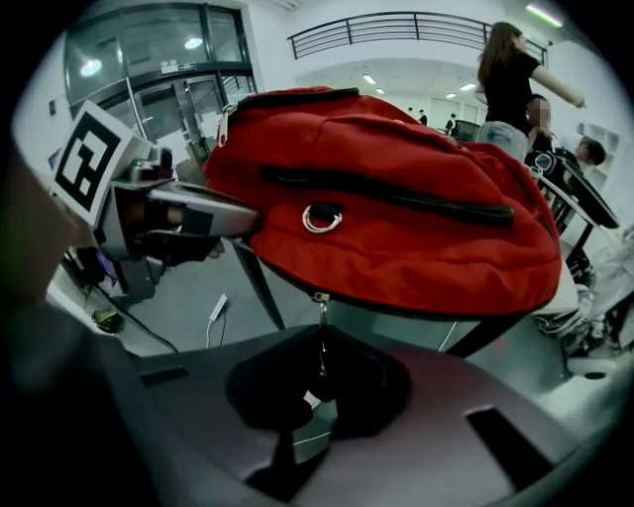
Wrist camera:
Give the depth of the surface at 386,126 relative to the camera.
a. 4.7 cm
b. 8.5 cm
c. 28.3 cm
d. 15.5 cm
b
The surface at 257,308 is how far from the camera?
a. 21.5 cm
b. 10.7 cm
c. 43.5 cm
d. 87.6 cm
d
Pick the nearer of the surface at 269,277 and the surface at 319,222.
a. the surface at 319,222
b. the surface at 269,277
a
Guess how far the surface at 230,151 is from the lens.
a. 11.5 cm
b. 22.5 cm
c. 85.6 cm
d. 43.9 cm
a
